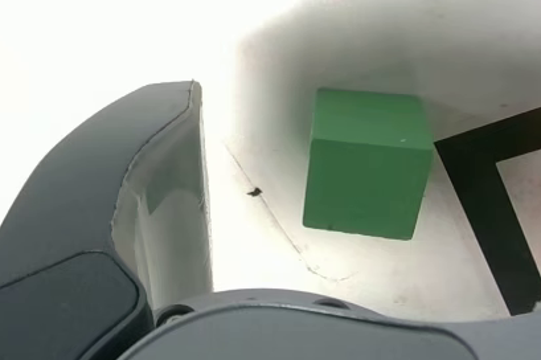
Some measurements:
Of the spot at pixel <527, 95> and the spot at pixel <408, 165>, the spot at pixel <527, 95> is lower.
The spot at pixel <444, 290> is zero millimetres above the table.
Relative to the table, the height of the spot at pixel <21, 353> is one hundred sixty-one millimetres.
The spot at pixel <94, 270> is one hundred forty-seven millimetres above the table.
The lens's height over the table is one hundred ninety-four millimetres.
